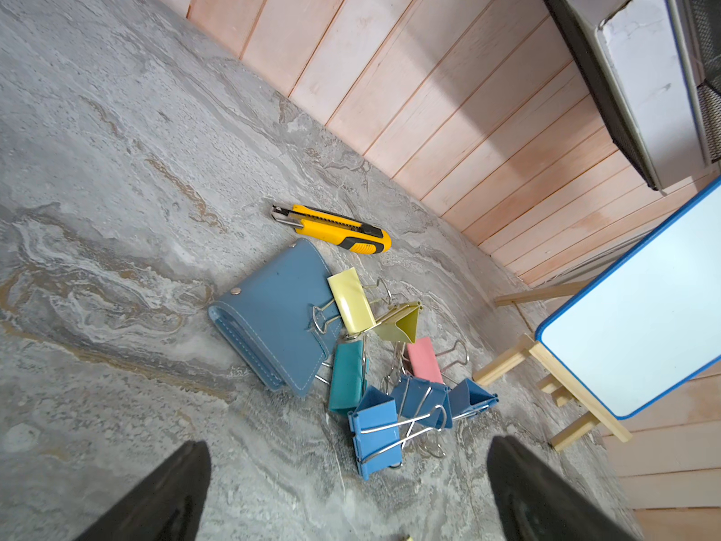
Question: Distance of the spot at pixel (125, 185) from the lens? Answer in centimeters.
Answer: roughly 19.4 centimeters

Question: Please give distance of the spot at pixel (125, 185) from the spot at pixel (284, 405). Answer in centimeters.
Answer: roughly 17.2 centimeters

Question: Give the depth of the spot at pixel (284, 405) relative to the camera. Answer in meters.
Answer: roughly 0.199 meters

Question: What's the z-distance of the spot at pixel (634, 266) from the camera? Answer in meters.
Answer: roughly 0.314 meters

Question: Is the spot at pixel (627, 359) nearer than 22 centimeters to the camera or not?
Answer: no

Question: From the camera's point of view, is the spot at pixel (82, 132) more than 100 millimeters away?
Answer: yes

